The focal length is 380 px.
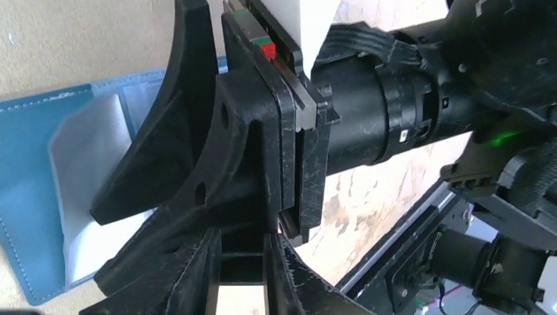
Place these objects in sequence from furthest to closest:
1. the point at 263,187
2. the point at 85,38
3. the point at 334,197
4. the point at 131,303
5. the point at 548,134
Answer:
the point at 334,197, the point at 85,38, the point at 548,134, the point at 263,187, the point at 131,303

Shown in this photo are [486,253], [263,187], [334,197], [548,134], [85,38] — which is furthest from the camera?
[486,253]

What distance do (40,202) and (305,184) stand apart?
0.13 m

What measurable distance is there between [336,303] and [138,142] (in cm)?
12.6

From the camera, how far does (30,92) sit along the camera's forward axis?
0.559 ft

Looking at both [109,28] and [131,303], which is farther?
[109,28]

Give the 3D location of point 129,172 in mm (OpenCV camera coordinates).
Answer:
(-72, 7, 179)

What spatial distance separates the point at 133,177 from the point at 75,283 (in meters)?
0.07

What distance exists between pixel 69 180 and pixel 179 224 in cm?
8.2

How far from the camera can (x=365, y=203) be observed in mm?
388

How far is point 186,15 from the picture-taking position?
14.4 centimetres

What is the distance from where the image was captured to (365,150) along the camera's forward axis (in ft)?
0.52

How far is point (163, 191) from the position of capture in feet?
0.64

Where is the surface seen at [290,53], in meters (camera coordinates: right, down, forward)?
(0.004, -0.033, 0.123)

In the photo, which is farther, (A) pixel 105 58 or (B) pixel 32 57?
(A) pixel 105 58

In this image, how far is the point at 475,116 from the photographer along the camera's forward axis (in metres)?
0.16

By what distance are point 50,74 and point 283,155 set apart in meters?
0.13

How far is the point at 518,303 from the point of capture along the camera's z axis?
387 mm

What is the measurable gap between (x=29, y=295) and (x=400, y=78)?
206 millimetres

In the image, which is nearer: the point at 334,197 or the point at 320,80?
the point at 320,80

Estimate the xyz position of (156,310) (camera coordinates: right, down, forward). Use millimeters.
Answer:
(-24, 30, 71)

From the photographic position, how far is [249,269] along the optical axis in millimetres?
162

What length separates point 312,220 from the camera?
0.529ft
